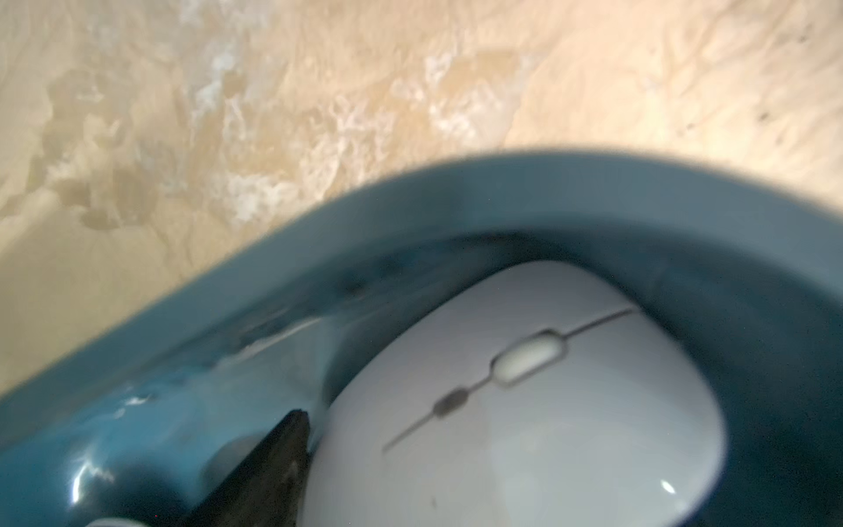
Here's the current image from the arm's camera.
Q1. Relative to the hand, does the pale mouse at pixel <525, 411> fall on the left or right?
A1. Right

